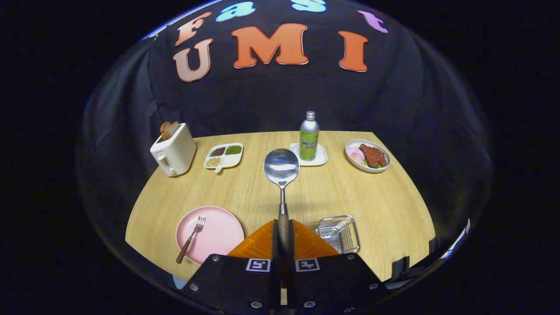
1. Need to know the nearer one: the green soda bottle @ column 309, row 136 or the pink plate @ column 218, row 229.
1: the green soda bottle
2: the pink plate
2
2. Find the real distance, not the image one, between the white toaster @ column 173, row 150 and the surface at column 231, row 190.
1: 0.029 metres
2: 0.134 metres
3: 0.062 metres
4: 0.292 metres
4
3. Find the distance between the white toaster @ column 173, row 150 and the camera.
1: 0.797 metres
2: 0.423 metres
2
